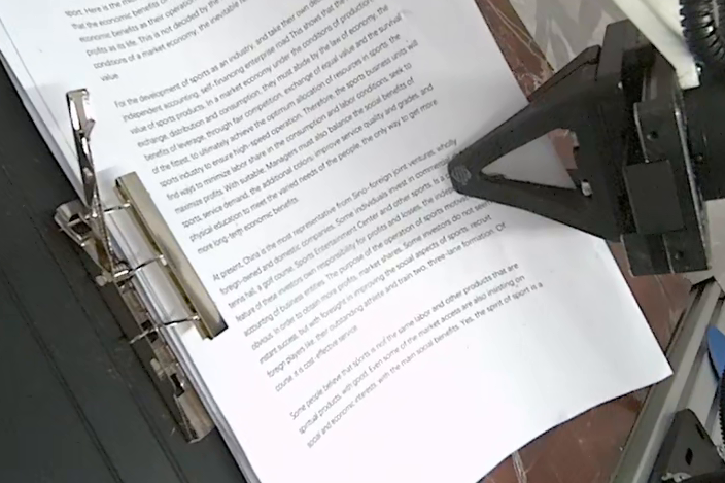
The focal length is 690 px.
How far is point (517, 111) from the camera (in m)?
0.306
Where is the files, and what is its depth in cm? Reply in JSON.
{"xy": [355, 242], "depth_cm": 34.1}
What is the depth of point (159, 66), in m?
0.328
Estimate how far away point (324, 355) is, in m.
0.320
